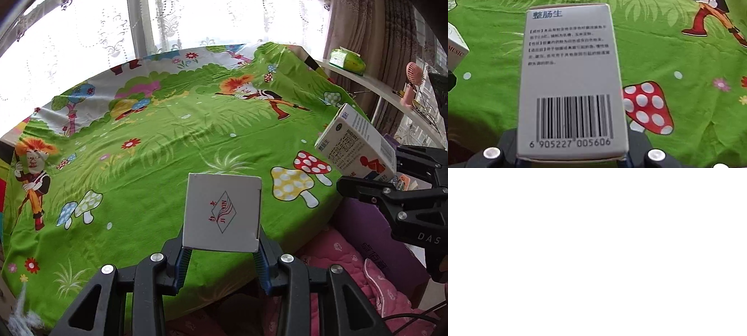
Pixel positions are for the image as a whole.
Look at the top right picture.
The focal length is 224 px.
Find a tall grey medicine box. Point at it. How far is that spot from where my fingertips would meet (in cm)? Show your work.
Where the fingertips would meet: pixel (577, 115), depth: about 12.9 cm
Tall grey medicine box: pixel (572, 81), depth: about 8.2 cm
Ahead = object depth - fingertip depth = 8.2 - 12.9 = -4.7 cm
Right of the fingertips: about -0.2 cm
Down from the fingertips: about -2.6 cm
Straight-line distance = sqrt(ahead^2 + right^2 + down^2) = sqrt((-4.7)^2 + (-0.2)^2 + (-2.6)^2) = 5.4 cm
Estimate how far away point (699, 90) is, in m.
0.205
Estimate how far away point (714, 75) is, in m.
0.218
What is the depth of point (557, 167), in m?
0.180
